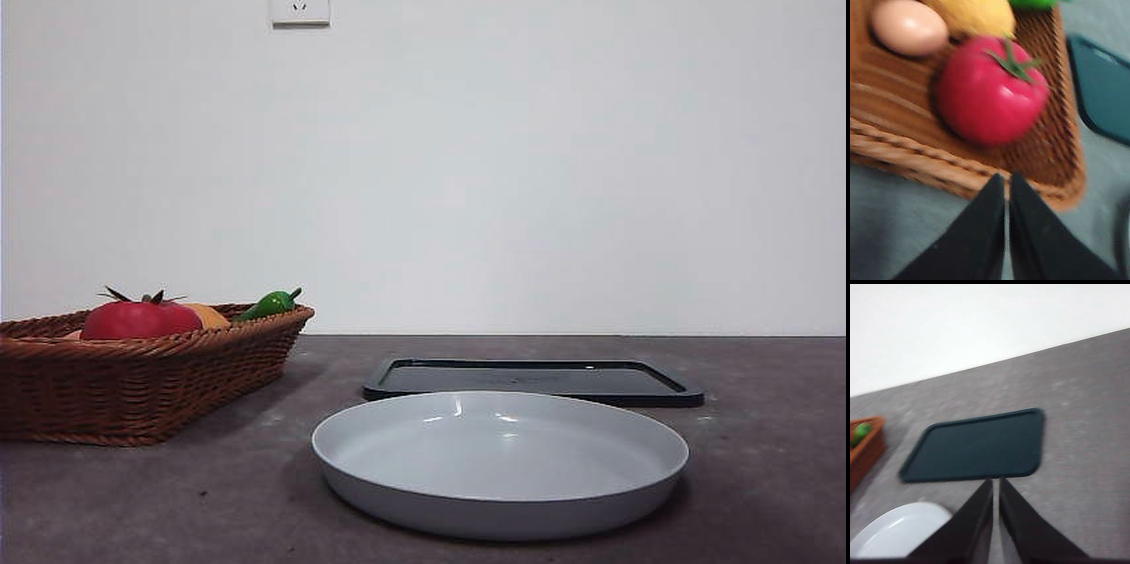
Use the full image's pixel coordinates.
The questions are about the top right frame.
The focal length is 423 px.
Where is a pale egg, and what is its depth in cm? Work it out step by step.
Position in the image: (909, 25)
Edges: (872, 27), (947, 27)
Size in the image = 947 − 872 = 75 px
Real size ≈ 5.8 cm
Distance = focal length × real size ÷ size in the image = 423 × 5.8 ÷ 75 = 32.7 cm
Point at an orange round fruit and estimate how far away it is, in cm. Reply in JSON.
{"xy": [967, 0], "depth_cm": 35.4}
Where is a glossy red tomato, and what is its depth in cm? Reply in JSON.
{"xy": [990, 92], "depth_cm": 27.6}
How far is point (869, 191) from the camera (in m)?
0.267
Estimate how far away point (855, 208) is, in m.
0.255
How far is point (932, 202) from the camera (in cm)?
28.6
